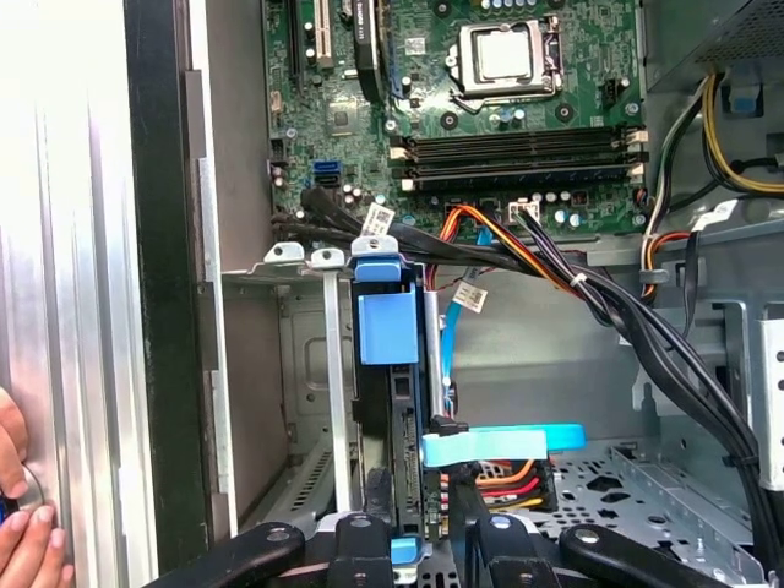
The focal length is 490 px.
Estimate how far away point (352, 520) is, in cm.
11.1
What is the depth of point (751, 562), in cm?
19.0
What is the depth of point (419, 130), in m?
0.32
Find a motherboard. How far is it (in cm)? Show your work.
Position in the image: (414, 107)
Edge pixels: (268, 118), (642, 118)
Size in pixels = 642 - 268 = 374 px
Real size ≈ 24.6 cm
Distance = focal length × real size / size in pixels = 490 × 24.6 / 374 = 32.2 cm
